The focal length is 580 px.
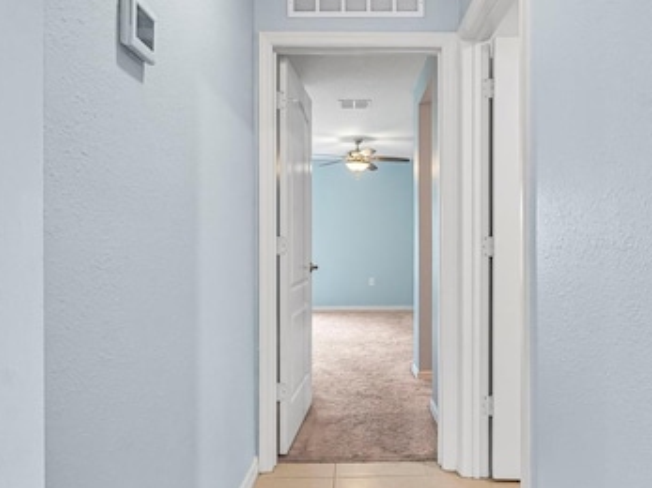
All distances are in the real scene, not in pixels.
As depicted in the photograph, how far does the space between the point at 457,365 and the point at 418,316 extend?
207 centimetres

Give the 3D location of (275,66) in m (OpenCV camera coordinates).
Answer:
(-0.24, -0.85, 2.82)

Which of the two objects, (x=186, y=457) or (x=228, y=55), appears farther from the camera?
(x=228, y=55)

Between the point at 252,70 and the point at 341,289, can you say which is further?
the point at 341,289

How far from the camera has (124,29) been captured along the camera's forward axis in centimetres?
120

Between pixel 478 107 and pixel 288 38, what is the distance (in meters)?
0.94

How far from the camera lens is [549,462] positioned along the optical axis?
1440 mm

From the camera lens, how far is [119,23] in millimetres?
1198

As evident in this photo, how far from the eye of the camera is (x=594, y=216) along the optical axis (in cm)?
117

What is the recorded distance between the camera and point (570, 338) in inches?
51.4

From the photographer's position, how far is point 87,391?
1075 millimetres

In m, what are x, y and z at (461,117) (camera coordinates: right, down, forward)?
(0.62, -0.58, 2.61)

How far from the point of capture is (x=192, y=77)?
174 cm

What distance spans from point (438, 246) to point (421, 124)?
1.67 meters

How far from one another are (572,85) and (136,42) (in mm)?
958

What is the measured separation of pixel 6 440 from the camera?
93cm

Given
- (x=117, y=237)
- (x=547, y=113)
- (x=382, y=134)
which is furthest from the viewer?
(x=382, y=134)

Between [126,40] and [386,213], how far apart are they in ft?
27.1

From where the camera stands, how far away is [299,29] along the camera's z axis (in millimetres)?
2743

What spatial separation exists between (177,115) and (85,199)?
1.92ft

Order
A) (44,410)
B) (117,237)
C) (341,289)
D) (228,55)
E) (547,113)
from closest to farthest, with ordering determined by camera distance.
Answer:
(44,410), (117,237), (547,113), (228,55), (341,289)

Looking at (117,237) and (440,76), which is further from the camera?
(440,76)

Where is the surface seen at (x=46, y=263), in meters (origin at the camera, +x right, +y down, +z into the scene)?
(-0.43, 0.03, 0.93)
